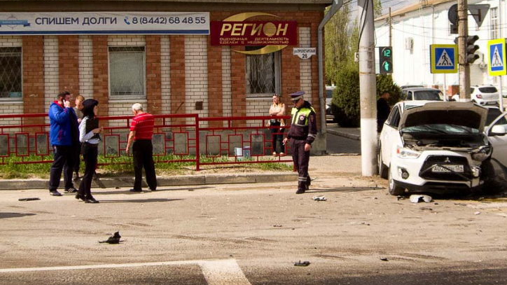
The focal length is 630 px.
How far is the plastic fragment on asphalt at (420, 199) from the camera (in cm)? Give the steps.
Edge pixels: (409, 199), (432, 199)
Physical span ≈ 36.9 cm
Span in the image = 432 − 409 = 23 px
Distance from the camera = focal length × physical span ÷ span in the image = 630 × 36.9 ÷ 23 = 1010.7 cm
